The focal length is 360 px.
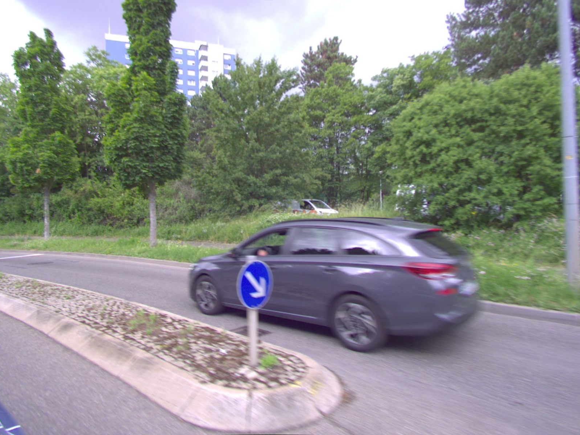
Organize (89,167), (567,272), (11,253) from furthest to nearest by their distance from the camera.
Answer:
(89,167)
(11,253)
(567,272)

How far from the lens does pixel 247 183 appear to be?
20456 millimetres

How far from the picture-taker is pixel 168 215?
22257 millimetres

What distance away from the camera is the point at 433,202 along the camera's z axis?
12.1m

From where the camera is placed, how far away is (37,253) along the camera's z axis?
1718 centimetres

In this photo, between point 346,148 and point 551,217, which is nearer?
point 551,217

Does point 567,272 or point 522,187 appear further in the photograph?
point 522,187

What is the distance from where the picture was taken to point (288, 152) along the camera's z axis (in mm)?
20540

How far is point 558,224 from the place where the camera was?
401 inches

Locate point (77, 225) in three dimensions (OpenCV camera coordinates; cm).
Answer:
(-1511, 53, 2493)

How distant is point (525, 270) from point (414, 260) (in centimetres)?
90

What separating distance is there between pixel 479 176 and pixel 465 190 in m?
0.54

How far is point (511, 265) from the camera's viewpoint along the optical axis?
324cm

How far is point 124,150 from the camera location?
13430 millimetres

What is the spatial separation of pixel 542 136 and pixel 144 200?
22152 millimetres

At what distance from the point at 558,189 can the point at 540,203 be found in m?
0.72

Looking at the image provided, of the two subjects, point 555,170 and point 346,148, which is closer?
point 555,170

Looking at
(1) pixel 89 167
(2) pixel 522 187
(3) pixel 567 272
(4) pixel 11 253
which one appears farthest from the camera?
(1) pixel 89 167

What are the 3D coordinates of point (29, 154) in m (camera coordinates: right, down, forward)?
(-14.00, -3.27, 18.69)

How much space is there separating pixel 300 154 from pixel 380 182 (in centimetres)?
1047

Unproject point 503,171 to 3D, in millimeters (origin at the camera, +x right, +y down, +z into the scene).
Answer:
(6300, -1331, 11085)

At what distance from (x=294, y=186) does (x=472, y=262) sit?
67.6 feet

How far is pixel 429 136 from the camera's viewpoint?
39.0ft
